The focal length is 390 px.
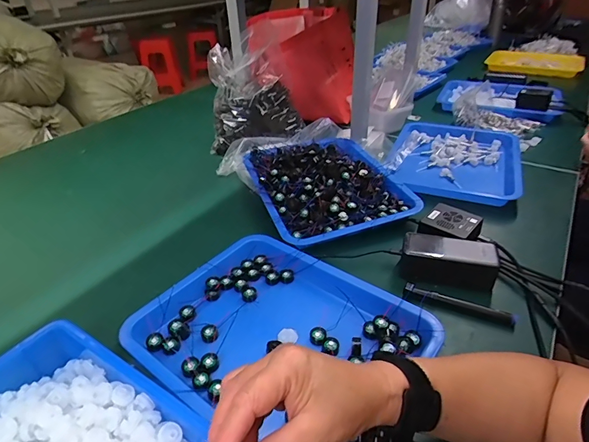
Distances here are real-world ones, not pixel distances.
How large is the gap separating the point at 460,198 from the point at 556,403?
1.605ft

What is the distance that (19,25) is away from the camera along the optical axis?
169.0 cm

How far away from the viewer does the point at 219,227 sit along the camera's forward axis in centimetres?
68.0

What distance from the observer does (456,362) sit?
32.9 centimetres

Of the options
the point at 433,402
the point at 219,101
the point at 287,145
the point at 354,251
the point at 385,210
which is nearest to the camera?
the point at 433,402

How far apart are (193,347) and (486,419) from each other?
32.6 cm

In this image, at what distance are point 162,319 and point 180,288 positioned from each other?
47 millimetres

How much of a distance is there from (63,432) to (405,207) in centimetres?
58.2

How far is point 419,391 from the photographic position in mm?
288

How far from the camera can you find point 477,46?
2.164 meters

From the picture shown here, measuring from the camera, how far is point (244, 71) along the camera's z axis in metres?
0.980

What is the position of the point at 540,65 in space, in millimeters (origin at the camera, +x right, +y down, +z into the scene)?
(1055, -668, 1657)

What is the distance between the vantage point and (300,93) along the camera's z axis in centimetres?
104.1

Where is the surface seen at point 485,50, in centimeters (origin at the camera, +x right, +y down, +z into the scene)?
(106.2, -94.7, 214.7)

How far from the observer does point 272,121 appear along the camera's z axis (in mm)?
940

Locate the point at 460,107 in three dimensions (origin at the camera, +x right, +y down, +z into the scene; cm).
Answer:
(47.5, -32.4, 110.3)

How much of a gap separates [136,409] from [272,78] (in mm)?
818

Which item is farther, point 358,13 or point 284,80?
point 284,80

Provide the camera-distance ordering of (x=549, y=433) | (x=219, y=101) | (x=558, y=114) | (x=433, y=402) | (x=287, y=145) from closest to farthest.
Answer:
(x=433, y=402), (x=549, y=433), (x=287, y=145), (x=219, y=101), (x=558, y=114)

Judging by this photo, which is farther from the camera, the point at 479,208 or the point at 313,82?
the point at 313,82

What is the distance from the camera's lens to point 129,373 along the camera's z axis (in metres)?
0.395

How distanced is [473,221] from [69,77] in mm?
2094

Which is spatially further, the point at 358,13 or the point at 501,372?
the point at 358,13
